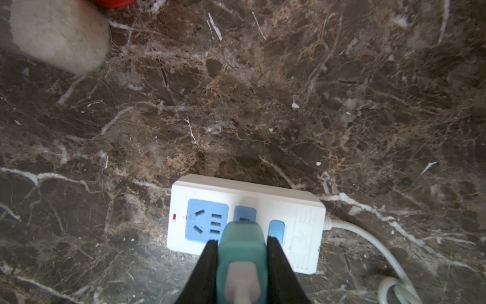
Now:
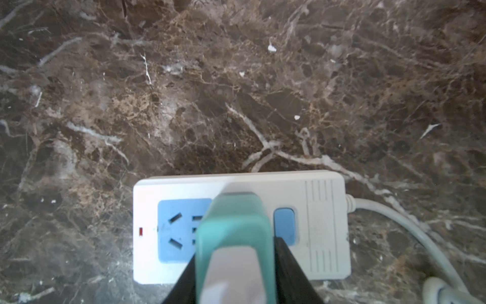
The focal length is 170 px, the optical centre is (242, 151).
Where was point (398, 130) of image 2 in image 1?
[403, 168]
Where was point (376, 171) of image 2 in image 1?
[383, 203]
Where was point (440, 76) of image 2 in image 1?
[441, 120]
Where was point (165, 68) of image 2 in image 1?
[206, 129]
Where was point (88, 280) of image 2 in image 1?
[167, 293]
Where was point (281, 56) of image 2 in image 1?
[303, 112]
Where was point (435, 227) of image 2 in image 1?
[429, 242]
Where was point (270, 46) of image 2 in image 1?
[294, 104]
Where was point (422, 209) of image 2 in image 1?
[418, 229]
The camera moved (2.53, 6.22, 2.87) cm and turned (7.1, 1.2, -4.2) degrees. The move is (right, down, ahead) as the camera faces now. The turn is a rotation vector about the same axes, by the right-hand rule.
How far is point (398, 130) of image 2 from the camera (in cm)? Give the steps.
In image 1: (403, 168)
Lens distortion: small
With the camera's turn undone = (403, 168) rotated by (-7.1, -1.2, 4.2) degrees = (398, 201)
Disparity in y = 201 - 130 = 71 px
Pixels from centre = 201 - 151 = 50 px
Depth = (focal length * move down - pixels from centre * move ahead) / disparity = (170 * 6.22 - 50 * 2.87) / 71 = (1057.4 - 143.5) / 71 = 913.9 / 71 = 12.9 cm
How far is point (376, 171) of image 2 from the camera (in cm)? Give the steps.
In image 1: (383, 203)
Lens distortion: small
With the camera's turn undone = (383, 203) rotated by (-7.1, -1.2, 4.2) degrees = (379, 237)
Disparity in y = 237 - 171 = 66 px
Pixels from centre = 237 - 151 = 86 px
Depth = (focal length * move down - pixels from centre * move ahead) / disparity = (170 * 6.22 - 86 * 2.87) / 66 = (1057.4 - 246.82) / 66 = 810.58 / 66 = 12.3 cm
